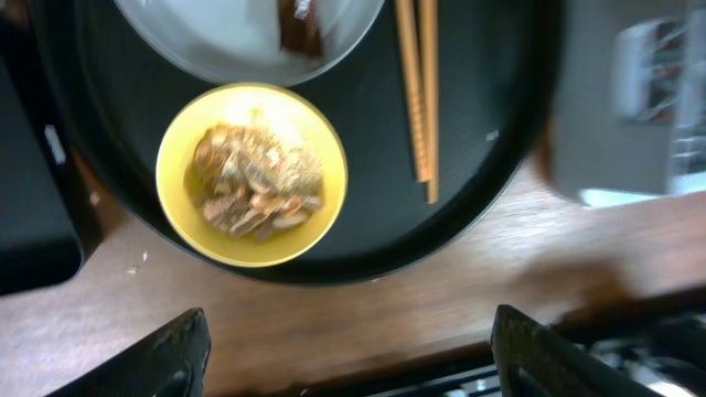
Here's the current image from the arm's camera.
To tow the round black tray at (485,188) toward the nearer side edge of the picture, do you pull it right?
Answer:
yes
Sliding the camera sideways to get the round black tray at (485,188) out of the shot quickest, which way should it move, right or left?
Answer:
left
